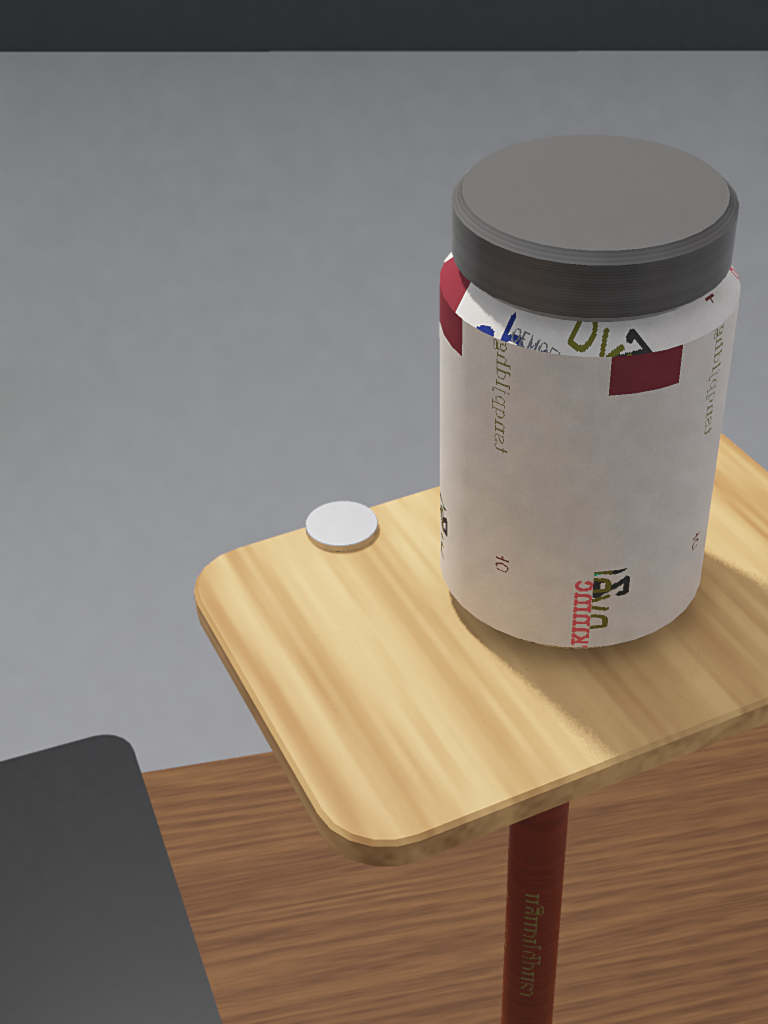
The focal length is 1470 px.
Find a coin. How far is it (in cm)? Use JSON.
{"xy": [341, 526], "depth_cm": 36.6}
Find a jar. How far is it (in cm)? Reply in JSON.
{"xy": [583, 384], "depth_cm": 28.2}
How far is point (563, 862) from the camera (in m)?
0.401
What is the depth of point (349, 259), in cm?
270.5
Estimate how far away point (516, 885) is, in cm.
40.4
